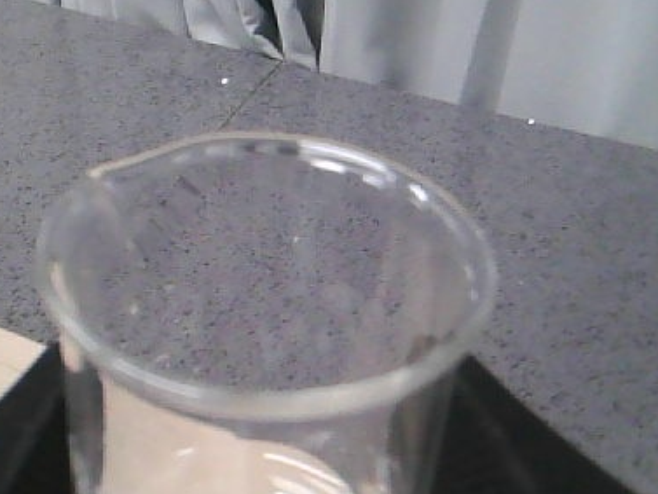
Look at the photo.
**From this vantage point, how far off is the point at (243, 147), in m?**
Roughly 0.110m.

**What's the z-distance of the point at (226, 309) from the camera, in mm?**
128mm or so.

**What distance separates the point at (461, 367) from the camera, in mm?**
The point at (461, 367) sits about 107mm away.

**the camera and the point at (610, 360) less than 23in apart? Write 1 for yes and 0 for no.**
1

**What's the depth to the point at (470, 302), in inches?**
Maybe 4.2in.

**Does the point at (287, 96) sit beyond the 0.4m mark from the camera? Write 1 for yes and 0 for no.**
1

